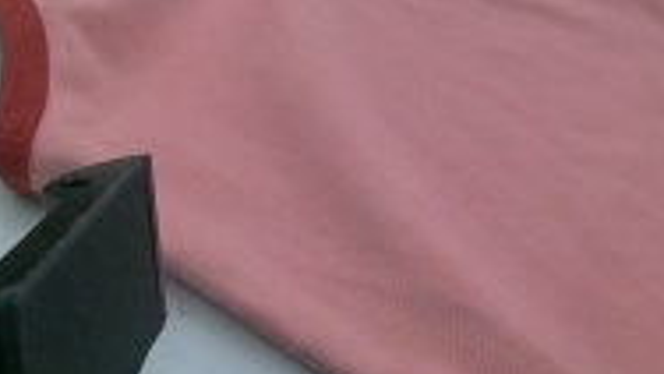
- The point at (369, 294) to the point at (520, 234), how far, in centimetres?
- Approx. 3.8 centimeters.
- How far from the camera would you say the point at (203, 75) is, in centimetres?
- Approx. 19.1 centimeters.
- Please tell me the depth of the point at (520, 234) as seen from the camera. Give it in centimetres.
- Approx. 16.2 centimeters.
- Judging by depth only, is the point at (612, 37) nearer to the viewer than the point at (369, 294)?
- No.
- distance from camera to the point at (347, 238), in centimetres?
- Approx. 15.7 centimeters.
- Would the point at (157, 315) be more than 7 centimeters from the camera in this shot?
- Yes.
